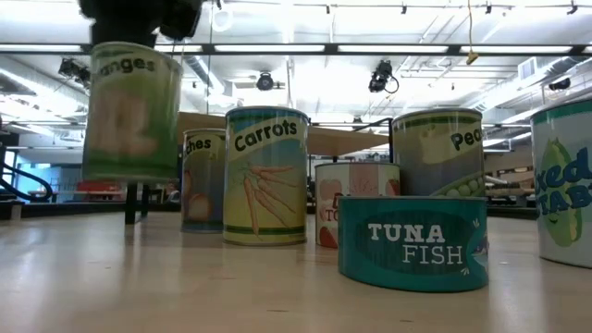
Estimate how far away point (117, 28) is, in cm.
27.0
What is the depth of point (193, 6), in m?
0.33
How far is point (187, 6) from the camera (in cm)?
33.0
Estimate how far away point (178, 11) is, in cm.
33.5
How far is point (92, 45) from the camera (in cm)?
32.9
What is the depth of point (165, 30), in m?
0.36
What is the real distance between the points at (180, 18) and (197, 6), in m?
0.03
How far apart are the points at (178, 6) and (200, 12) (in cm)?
2.4
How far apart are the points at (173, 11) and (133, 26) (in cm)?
6.7
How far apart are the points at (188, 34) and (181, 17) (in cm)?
2.2
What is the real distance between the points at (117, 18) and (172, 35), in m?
0.10
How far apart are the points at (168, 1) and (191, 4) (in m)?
0.02
